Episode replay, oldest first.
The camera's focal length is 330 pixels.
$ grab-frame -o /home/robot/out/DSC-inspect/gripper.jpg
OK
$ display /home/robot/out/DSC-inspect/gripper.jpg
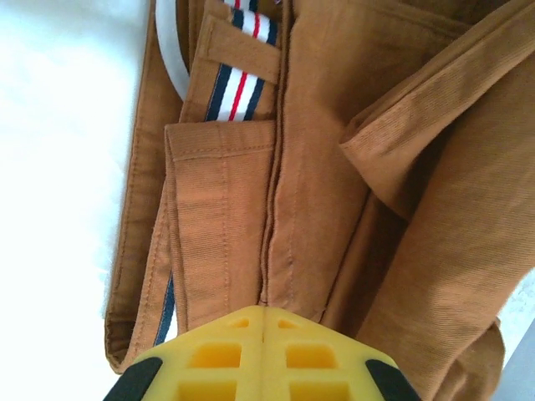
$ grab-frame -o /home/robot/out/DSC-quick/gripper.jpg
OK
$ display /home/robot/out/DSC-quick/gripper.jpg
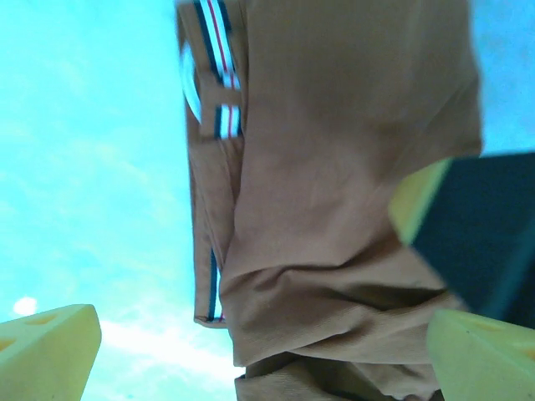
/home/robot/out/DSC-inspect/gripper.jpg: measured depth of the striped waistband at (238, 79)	14 centimeters
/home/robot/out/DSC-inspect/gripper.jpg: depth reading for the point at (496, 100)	13 centimeters
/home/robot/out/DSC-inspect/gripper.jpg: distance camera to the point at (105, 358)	18 centimeters
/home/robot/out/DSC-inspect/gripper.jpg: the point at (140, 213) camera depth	16 centimeters
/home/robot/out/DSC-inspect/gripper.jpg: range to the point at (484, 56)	12 centimeters
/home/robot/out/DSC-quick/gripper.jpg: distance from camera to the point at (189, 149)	23 centimeters
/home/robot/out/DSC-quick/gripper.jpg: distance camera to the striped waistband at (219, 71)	23 centimeters
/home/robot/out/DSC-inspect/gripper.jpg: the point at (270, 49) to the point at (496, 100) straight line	9 centimeters
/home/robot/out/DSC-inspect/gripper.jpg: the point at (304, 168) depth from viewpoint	17 centimeters
